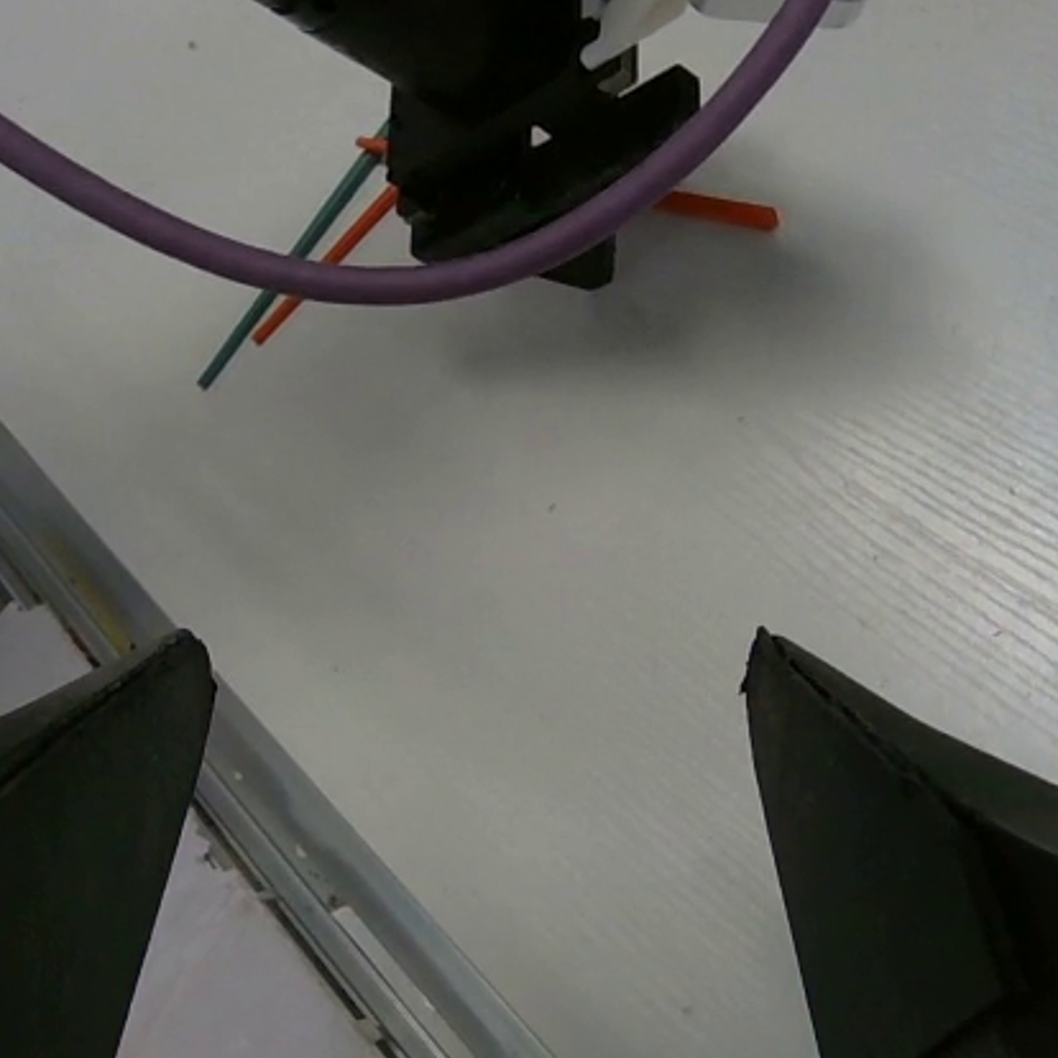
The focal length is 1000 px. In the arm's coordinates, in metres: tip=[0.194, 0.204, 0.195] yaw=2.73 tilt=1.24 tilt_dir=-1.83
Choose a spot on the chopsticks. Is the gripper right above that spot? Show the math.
Chopsticks: at (719, 208)
Going straight down, the gripper lands at: (735, 770)
Error right in the image ~ 0.007 m
Error up in the image ~ 0.195 m
Image right, in the arm's axes = (cos(yaw), sin(yaw)) = (cos(2.73), sin(2.73)) = (-0.916, 0.400)
Image up, in the arm's axes = (-sin(yaw), cos(yaw)) = (-0.400, -0.916)
Move = error right * image right + error up * image up = 0.007 * (-0.916, 0.400) + 0.195 * (-0.400, -0.916) = (-0.084, -0.176) m
Goal = tip + move = (0.194, 0.204) + (-0.084, -0.176) = (0.110, 0.028) m
Distance to move = sqrt((-0.084)**2 + (-0.176)**2) = 0.195 m
Lined up (within 0.02 m)? 0.195 >= 0.02, so no
